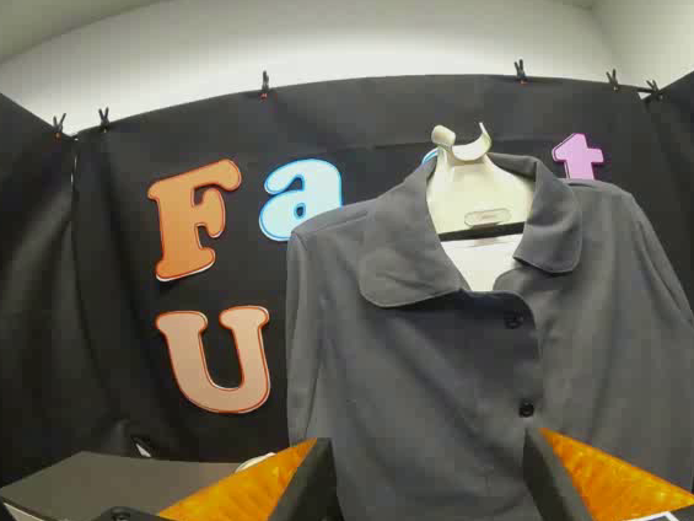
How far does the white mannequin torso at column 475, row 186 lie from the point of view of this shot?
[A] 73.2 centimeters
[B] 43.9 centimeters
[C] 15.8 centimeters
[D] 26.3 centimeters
B
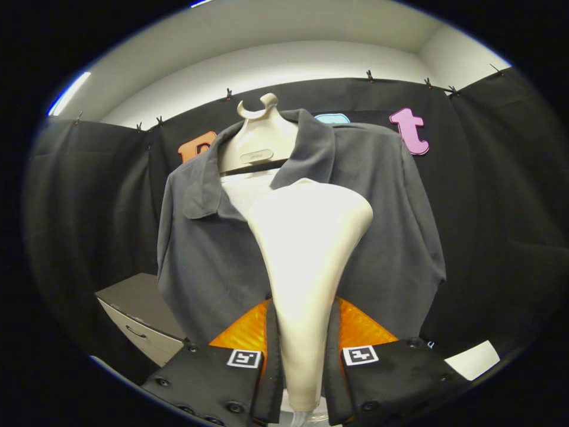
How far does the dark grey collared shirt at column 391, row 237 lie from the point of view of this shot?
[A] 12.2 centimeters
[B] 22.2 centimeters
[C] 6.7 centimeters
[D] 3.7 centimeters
B
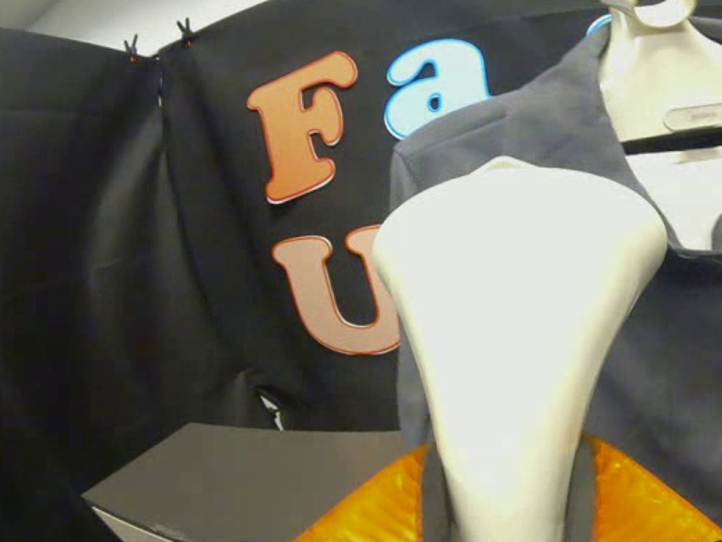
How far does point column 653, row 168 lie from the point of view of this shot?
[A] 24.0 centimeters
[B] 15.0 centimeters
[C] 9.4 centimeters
A
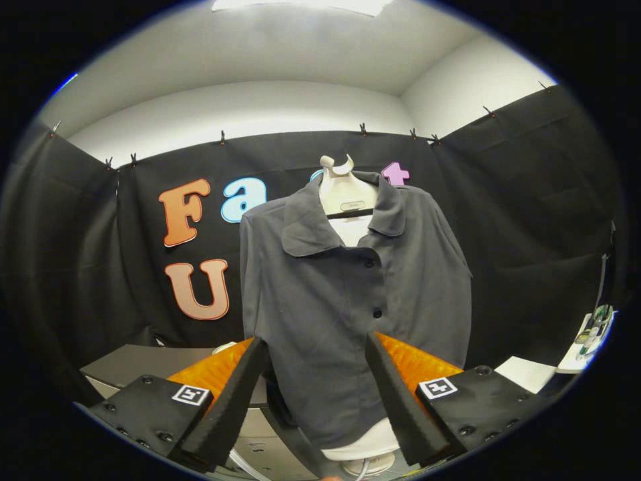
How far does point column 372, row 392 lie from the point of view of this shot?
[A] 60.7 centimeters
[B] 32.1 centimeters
B
